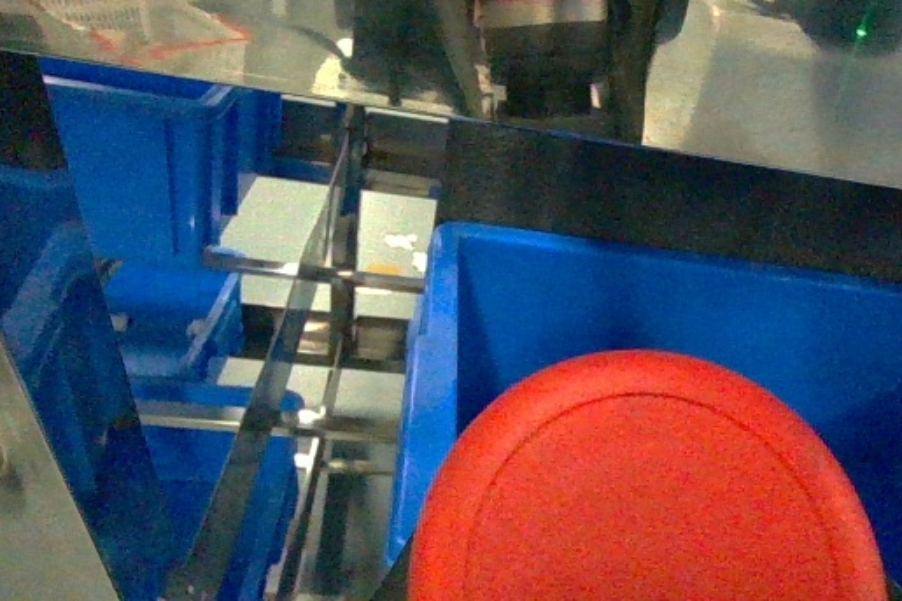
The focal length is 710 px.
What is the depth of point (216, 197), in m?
0.66
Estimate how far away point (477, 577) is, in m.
0.06
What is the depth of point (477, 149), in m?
0.43
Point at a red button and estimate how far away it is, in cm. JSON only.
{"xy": [647, 531], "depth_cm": 6.4}
